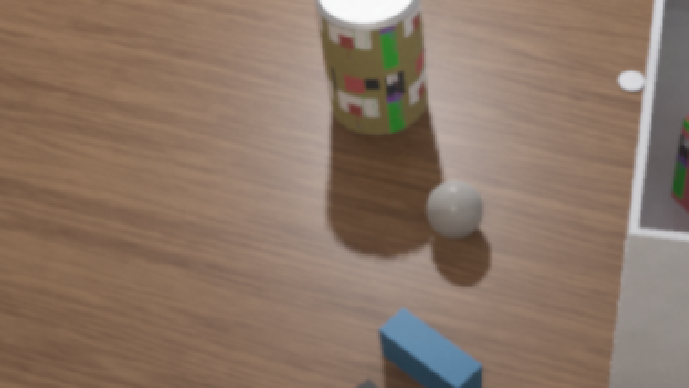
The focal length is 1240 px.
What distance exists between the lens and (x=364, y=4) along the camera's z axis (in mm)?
865

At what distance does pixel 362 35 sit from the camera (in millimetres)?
857

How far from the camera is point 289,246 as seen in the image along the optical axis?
0.873 meters

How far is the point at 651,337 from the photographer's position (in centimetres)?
69.8

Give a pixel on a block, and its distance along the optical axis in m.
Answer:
[432,359], 0.763 m
